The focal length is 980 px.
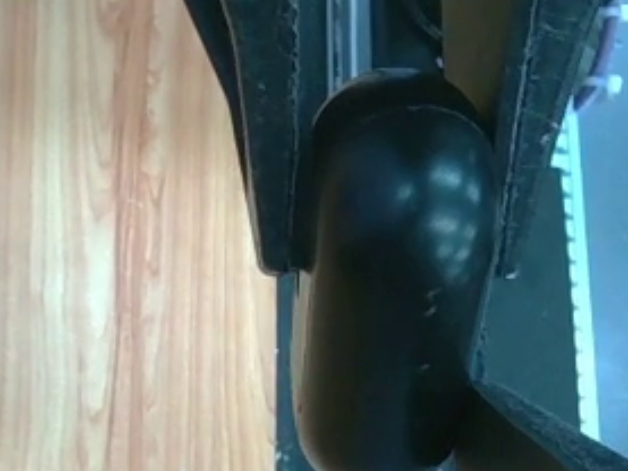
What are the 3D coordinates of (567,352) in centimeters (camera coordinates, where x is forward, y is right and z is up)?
(46.7, 11.5, -5.4)

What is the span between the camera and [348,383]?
0.136 m

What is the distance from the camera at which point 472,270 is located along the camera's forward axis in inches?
5.12

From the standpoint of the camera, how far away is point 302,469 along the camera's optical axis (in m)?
0.393

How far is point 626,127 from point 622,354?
0.389 ft

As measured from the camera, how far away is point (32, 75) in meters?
0.366

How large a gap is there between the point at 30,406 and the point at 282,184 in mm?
233

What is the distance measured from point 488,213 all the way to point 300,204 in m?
0.024

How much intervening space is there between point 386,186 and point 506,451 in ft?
0.123

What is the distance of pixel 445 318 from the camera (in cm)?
13.2

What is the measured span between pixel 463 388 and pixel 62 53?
0.277 m

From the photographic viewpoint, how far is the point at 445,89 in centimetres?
13.3

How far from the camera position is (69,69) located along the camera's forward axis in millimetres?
375

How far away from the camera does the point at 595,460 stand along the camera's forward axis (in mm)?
114

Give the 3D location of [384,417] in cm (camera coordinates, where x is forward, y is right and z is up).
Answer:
(13.8, 0.9, -2.6)

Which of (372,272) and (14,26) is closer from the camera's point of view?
(372,272)

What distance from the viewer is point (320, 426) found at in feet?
0.465

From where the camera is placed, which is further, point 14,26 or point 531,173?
point 14,26

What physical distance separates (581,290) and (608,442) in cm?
7.1

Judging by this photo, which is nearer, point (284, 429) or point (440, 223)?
point (440, 223)

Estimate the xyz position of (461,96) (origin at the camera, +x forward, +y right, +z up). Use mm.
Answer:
(133, 19, 18)
